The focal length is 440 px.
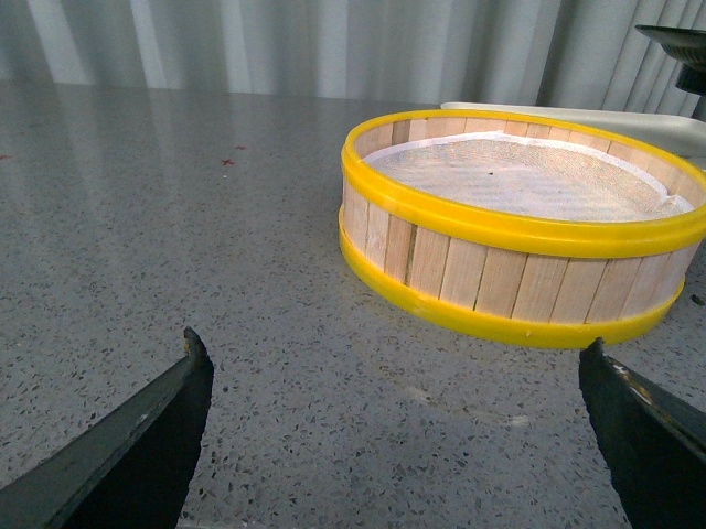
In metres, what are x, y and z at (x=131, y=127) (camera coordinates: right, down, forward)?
(-0.267, -0.174, 0.528)

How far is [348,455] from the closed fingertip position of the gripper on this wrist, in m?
0.075

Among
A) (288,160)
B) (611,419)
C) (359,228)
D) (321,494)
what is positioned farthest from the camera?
(288,160)

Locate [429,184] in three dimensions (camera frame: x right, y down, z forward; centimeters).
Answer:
(5.6, -6.2, 31.9)

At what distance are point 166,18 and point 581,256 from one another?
0.720m

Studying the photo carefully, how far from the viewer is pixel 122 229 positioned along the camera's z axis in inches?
11.91

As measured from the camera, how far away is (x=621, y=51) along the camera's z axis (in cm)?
65.8

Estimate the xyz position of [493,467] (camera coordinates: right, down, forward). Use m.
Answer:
(0.051, 0.071, 0.158)

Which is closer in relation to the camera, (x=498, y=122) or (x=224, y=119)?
(x=498, y=122)

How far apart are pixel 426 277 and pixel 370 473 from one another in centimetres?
9.9

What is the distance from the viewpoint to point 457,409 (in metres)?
0.181

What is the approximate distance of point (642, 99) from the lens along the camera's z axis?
27.33 inches

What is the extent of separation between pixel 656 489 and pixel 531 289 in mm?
130

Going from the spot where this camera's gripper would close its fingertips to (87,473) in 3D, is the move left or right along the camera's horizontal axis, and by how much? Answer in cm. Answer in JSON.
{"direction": "left", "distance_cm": 4.7}

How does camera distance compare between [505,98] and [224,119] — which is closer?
[224,119]

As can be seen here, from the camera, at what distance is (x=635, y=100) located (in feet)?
2.281

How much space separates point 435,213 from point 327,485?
0.398 ft

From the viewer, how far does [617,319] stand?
21.3 centimetres

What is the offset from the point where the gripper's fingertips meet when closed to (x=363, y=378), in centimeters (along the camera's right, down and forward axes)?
(-0.4, 2.6, 9.2)

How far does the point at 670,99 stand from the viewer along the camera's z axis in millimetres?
692

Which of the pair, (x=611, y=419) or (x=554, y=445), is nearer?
(x=611, y=419)

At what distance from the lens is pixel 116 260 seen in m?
0.267

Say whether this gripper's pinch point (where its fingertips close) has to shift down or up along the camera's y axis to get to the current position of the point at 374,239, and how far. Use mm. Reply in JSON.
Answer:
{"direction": "up", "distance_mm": 38}

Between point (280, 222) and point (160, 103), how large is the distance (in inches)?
18.00

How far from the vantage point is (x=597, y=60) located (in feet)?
2.174

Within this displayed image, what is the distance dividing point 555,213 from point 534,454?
6.94 inches

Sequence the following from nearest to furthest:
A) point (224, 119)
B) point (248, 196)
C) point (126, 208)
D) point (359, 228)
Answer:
point (359, 228) < point (126, 208) < point (248, 196) < point (224, 119)
